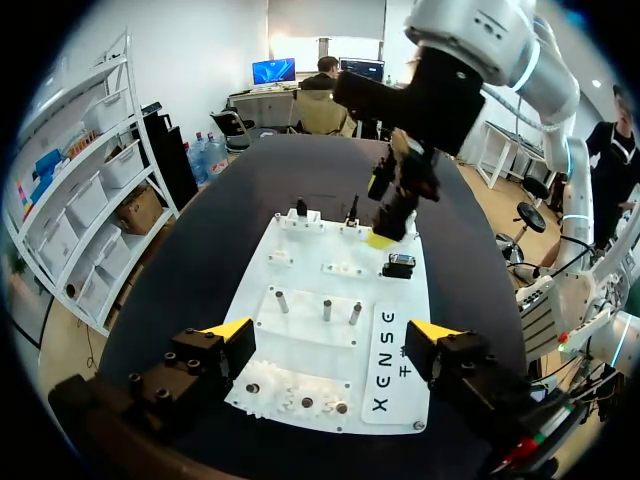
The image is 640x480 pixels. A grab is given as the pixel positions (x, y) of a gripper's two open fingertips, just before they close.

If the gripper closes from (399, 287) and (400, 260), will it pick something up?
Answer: Yes

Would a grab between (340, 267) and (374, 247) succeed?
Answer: No

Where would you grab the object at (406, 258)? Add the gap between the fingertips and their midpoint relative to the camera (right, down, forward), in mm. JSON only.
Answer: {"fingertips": [[379, 269], [414, 277]], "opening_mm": 51, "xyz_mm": [90, 38, 270]}

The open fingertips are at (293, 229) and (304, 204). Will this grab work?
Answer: Yes

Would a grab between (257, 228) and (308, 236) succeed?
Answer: No

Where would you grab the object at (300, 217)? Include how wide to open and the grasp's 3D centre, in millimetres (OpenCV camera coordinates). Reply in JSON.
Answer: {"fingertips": [[277, 214], [326, 219]], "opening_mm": 80, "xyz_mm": [-45, -44, 332]}

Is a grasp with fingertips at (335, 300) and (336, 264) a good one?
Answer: No

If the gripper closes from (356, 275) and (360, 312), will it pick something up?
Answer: No

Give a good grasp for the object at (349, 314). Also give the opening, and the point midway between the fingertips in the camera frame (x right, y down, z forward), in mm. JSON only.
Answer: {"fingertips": [[313, 311], [368, 314]], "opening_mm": 62, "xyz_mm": [13, 77, 229]}

